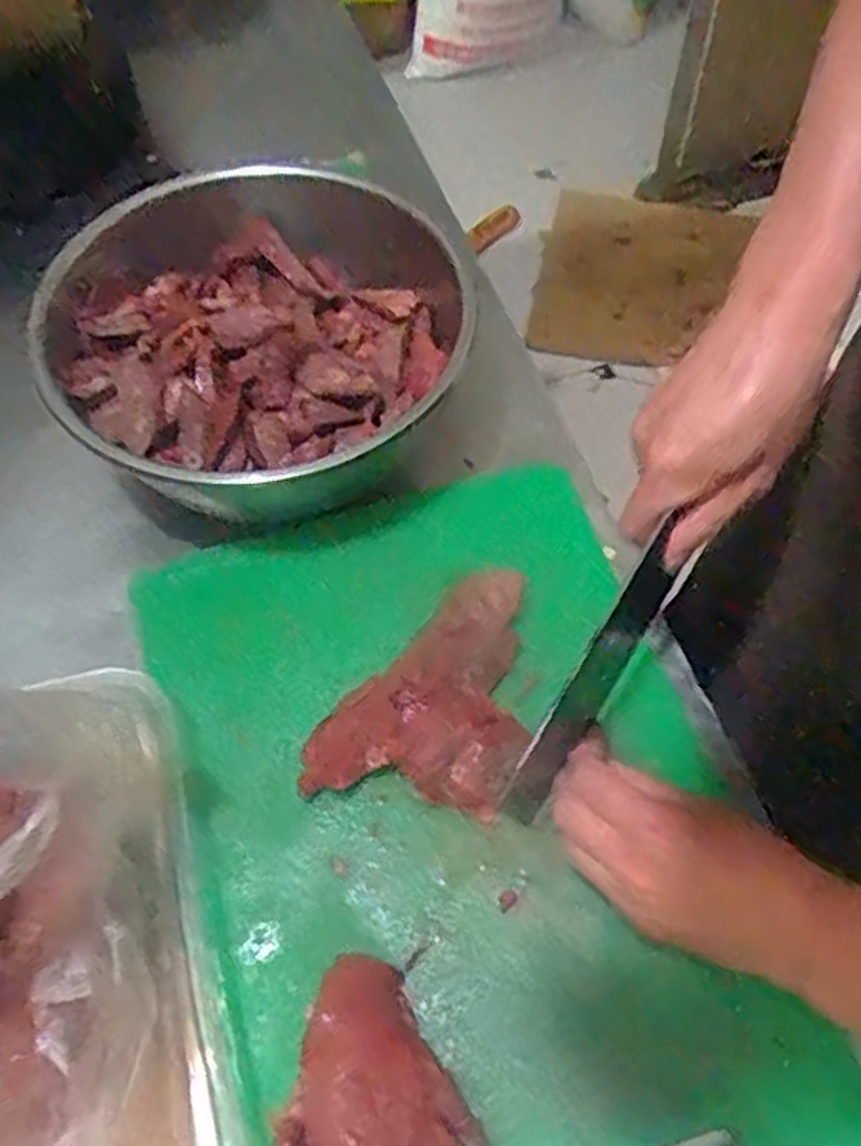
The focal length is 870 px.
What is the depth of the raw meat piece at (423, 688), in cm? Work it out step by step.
Endpoints: (480, 572), (480, 820)
Physical size ≈ 15.3 cm
Size in the image = 820 − 572 = 248 px
Depth = focal length × physical size / size in the image = 870 × 15.3 / 248 = 53.7 cm
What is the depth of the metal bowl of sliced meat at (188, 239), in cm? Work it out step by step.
Endpoints: (27, 335), (474, 335)
Physical size ≈ 33.8 cm
Size in the image = 474 − 27 = 447 px
Depth = focal length × physical size / size in the image = 870 × 33.8 / 447 = 65.8 cm
